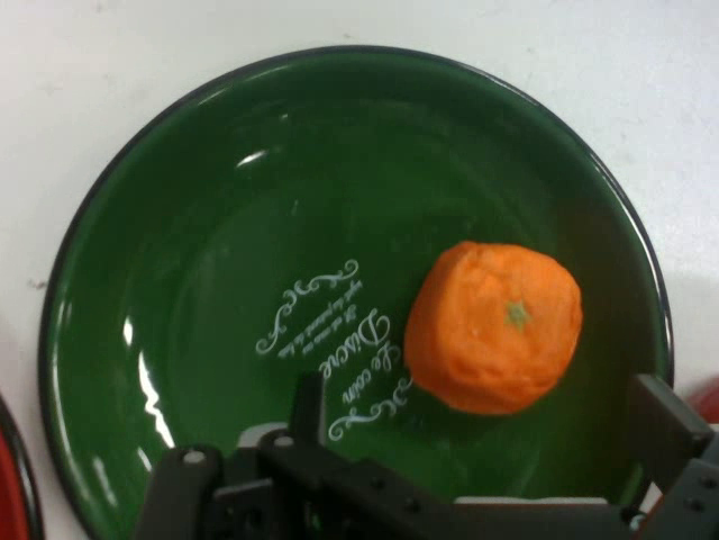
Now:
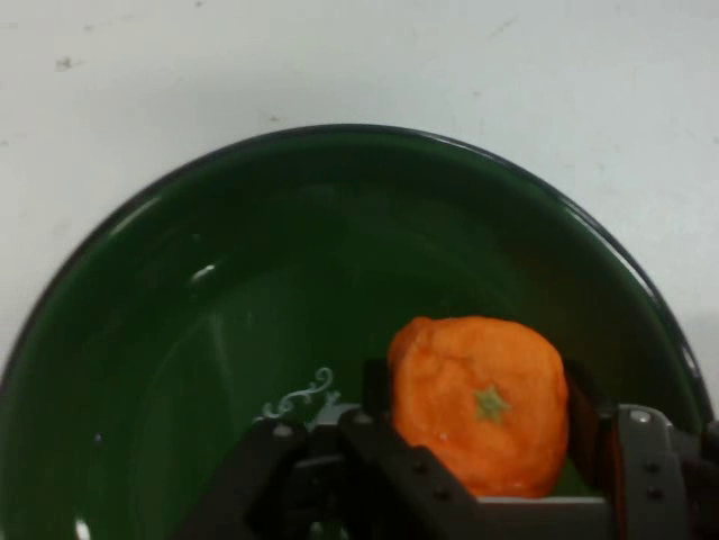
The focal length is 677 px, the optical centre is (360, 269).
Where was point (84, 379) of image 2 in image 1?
[148, 227]
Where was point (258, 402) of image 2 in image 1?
[291, 279]
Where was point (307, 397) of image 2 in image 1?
[333, 282]
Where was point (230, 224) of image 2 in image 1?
[295, 119]
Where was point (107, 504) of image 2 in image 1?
[150, 336]
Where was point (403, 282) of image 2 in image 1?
[435, 201]
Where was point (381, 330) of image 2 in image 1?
[408, 237]
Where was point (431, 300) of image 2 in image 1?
[456, 221]
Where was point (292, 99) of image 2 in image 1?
[365, 19]
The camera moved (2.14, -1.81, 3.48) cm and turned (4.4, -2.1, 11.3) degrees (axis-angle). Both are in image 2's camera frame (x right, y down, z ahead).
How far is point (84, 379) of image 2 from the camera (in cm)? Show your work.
Match in image 1: (148, 227)
Lens distortion: small
With the camera's turn undone = (148, 227) rotated by (-4.4, 2.1, -11.3) degrees = (176, 318)
Shift in x = 176 - 84 = 92 px
Pixels from centre = 176 - 360 = -184 px
Depth = (focal length * move right - pixels from centre * move ahead) / shift = (677 * 2.14 - (-184) * 3.48) / 92 = (1448.78 - (-640.32)) / 92 = 2089.1 / 92 = 22.7 cm
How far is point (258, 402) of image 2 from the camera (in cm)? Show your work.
Match in image 1: (291, 279)
Lens distortion: small
With the camera's turn undone = (291, 279) rotated by (-4.4, 2.1, -11.3) degrees = (324, 342)
Shift in x = 324 - 258 = 66 px
Pixels from centre = 324 - 360 = -36 px
Depth = (focal length * move right - pixels from centre * move ahead) / shift = (677 * 2.14 - (-36) * 3.48) / 66 = (1448.78 - (-125.28)) / 66 = 1574.06 / 66 = 23.8 cm
